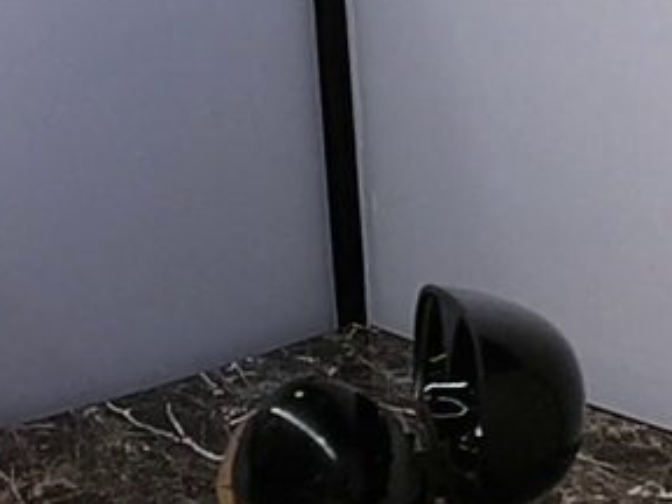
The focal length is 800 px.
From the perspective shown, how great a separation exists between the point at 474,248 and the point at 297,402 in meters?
0.84

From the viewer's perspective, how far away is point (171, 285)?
0.94 m

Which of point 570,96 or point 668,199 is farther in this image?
point 570,96

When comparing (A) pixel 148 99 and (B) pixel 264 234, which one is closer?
(A) pixel 148 99

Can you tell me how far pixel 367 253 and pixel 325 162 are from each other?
0.441 ft

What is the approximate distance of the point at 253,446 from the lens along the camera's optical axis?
8.0cm

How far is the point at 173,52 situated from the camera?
88.8 cm

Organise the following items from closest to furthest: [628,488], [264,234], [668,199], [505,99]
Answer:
[628,488], [668,199], [505,99], [264,234]

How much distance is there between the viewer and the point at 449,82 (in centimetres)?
87.6

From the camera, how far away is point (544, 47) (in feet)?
2.47

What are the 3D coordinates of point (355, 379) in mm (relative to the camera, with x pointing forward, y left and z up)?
(877, -22, -140)

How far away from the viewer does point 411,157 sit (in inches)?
37.68

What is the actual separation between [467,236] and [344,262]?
8.99 inches

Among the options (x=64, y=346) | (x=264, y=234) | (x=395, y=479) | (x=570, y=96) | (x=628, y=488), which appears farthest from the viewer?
(x=264, y=234)

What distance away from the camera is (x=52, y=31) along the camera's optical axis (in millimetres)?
794

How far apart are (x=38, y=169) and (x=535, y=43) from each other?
53.5 centimetres

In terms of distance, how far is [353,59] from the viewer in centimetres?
100.7

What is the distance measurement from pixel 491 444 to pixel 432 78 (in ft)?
2.79

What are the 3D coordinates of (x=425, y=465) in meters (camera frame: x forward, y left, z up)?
(0.082, -0.009, -0.022)

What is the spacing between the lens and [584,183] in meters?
0.75

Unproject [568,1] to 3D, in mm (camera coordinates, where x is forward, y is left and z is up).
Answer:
(714, -224, 235)

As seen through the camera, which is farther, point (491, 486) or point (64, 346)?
point (64, 346)

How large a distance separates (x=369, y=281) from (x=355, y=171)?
0.15 m
